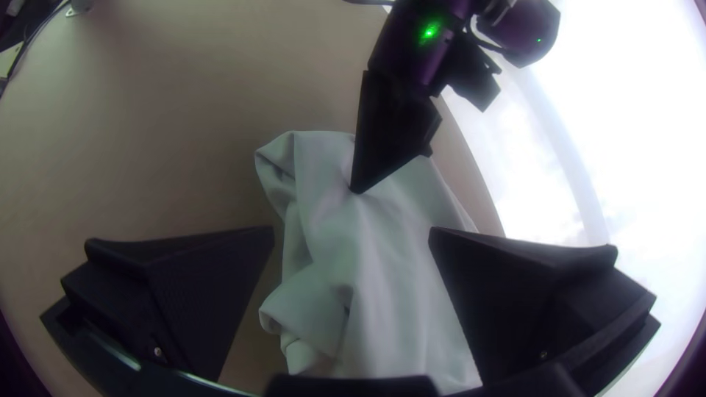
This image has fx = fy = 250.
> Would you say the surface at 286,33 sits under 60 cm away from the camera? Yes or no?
yes
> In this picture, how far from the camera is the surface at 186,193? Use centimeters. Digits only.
16.2
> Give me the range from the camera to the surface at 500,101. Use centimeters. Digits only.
59.1
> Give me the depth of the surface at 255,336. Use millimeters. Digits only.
141
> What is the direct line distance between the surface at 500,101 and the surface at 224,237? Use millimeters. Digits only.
712
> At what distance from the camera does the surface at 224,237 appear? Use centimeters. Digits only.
7.1
